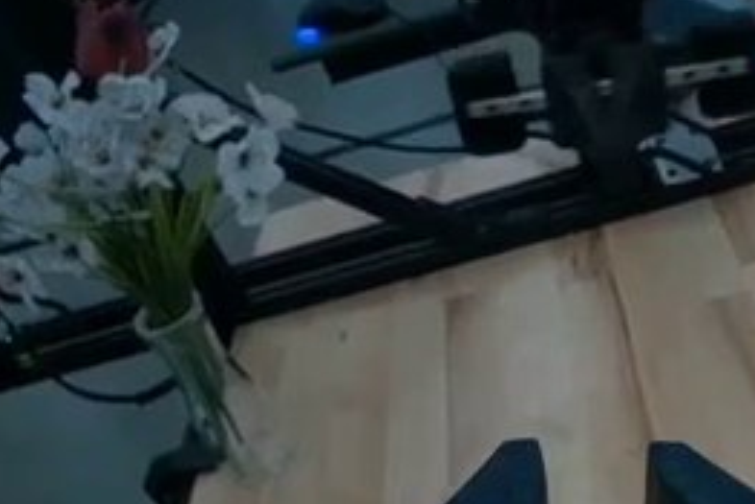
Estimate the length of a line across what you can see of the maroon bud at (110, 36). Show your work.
Real size ≈ 4.0 cm
Edges: (76, 40), (147, 32)
Apparent size = √((147 - 76)² + (40 - 32)²) = 71 px
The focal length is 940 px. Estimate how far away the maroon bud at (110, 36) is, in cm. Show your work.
Depth = focal length · real size / apparent size = 940 · 4.0 / 71 = 53.0 cm
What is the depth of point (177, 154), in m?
0.501
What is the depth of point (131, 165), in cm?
49.2
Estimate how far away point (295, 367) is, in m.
0.766
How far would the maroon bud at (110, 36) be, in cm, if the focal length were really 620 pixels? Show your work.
Depth = focal length · real size / apparent size = 620 · 4.0 / 71 = 34.9 cm
